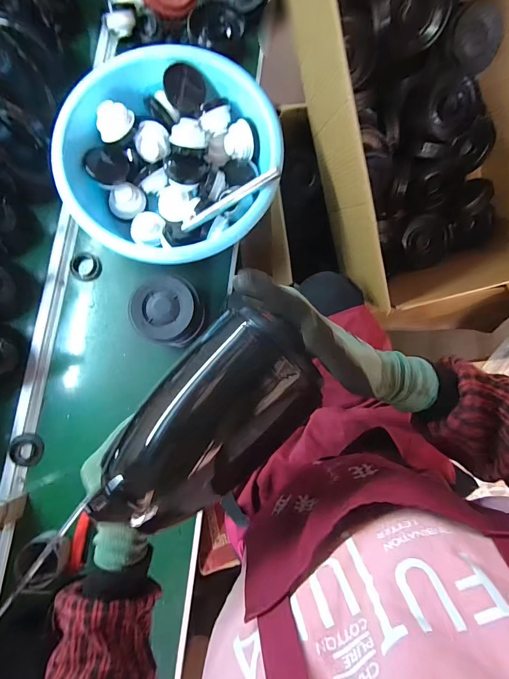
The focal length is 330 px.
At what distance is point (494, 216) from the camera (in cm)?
82.9

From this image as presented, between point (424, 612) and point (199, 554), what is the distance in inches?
21.78

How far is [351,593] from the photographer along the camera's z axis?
0.717ft

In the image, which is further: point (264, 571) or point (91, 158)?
point (91, 158)

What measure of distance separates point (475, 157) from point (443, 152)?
111mm

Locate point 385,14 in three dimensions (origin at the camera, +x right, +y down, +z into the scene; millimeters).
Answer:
(246, -610, 617)

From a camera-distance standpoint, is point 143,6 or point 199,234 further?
point 143,6

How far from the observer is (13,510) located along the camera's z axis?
57.7 centimetres

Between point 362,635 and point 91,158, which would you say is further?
point 91,158

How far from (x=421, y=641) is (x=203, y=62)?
31.69 inches

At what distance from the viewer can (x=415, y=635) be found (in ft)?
0.58

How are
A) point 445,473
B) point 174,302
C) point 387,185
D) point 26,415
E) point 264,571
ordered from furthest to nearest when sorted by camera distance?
point 387,185 → point 26,415 → point 174,302 → point 445,473 → point 264,571

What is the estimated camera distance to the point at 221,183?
0.66m

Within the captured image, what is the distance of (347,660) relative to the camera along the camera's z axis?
0.19 meters

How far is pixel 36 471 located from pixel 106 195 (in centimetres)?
55.2

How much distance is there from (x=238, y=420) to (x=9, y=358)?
1.823 feet

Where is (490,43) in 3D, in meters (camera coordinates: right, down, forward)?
(0.492, -0.618, 0.685)

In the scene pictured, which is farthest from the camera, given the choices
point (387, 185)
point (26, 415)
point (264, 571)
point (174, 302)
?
point (387, 185)

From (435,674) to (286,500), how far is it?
0.22 metres

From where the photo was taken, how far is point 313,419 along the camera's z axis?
0.55m

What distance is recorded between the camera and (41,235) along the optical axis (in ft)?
2.26

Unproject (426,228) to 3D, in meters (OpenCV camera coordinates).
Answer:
(0.421, -0.271, 0.805)

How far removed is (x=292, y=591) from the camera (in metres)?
0.23
